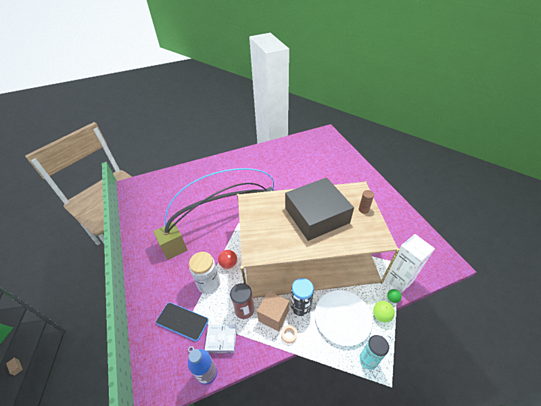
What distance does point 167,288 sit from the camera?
105.4 centimetres

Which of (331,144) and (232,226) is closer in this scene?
(232,226)

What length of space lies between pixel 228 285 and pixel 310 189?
43.8cm

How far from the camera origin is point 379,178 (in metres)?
1.399

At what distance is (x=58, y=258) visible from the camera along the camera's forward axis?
222.3 cm

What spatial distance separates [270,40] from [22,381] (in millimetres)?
2515

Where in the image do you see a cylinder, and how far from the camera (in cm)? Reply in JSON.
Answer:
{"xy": [366, 201], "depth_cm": 94.8}

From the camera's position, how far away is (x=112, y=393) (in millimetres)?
748

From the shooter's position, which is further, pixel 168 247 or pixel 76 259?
pixel 76 259

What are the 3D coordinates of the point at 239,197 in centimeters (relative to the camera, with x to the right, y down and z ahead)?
(-10.8, -2.0, 105.6)

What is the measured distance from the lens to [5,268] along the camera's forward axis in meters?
2.181

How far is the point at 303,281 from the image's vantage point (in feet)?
2.978

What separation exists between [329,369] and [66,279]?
1.841 m

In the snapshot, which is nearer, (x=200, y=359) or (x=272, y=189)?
(x=200, y=359)

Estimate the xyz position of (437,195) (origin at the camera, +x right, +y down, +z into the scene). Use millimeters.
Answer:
(1401, -65, 2539)

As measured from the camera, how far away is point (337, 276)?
1.055 m

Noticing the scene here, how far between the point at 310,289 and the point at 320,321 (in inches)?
5.25

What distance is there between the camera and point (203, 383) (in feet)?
2.753

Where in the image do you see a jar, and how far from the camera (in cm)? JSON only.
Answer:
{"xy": [204, 272], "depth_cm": 93.4}
